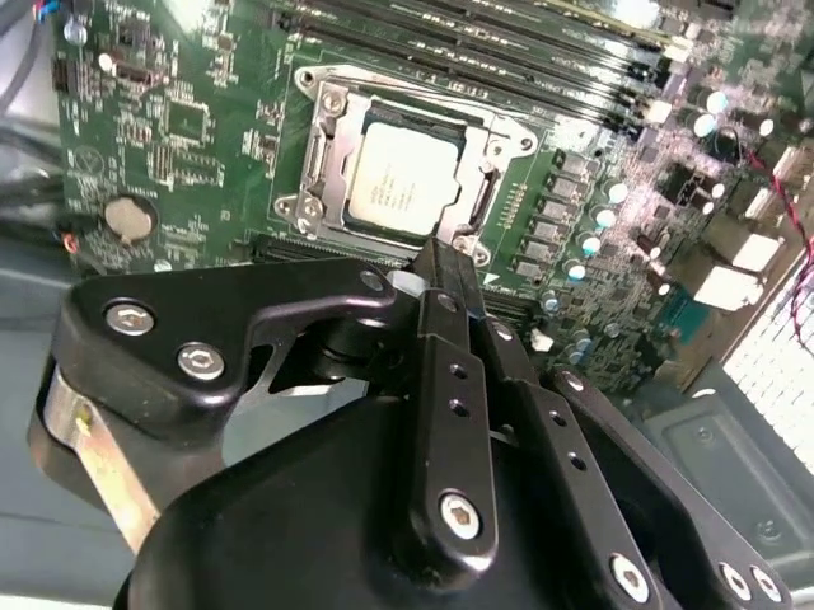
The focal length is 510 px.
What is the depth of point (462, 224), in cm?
22.9
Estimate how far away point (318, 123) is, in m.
0.204
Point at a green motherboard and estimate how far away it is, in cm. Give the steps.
Location: (566, 139)
Endpoints: (66, 195), (770, 195)
Size in pixels = 770 - 66 = 704 px
Actual size ≈ 30.5 cm
Depth = focal length × actual size / size in pixels = 510 × 30.5 / 704 = 22.1 cm
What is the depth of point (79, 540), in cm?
14.8
